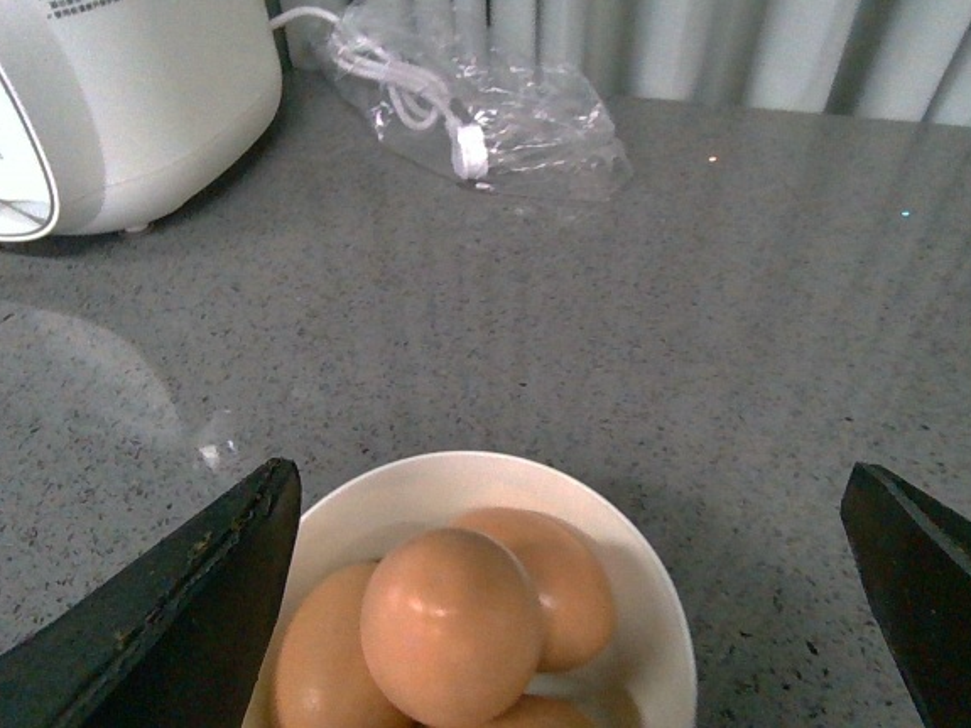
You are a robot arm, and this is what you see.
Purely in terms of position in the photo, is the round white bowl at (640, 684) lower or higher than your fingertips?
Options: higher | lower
lower
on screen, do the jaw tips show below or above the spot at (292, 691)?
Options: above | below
above
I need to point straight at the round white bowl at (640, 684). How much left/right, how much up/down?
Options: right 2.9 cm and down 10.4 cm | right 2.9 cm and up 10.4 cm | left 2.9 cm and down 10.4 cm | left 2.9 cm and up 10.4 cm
right 2.9 cm and down 10.4 cm
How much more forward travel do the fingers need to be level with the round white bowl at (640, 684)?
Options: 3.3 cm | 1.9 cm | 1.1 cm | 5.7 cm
3.3 cm
